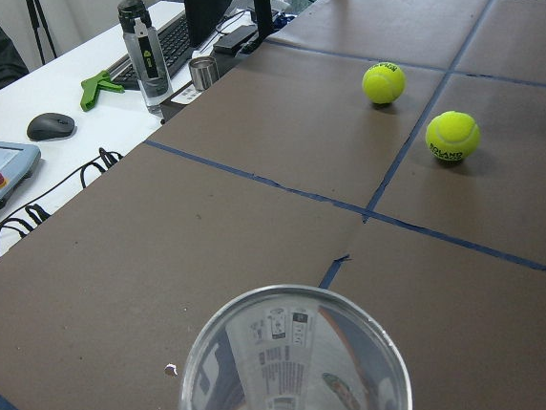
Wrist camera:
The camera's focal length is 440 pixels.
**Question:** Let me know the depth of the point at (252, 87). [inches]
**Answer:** 33.0in

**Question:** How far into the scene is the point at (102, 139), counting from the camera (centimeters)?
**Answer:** 94.4cm

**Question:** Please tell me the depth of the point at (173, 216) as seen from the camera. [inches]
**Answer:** 23.7in

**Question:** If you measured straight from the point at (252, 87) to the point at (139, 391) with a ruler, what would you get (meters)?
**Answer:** 0.580m

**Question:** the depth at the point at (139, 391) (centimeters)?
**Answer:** 42.8cm

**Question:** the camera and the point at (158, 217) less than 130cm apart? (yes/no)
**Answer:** yes

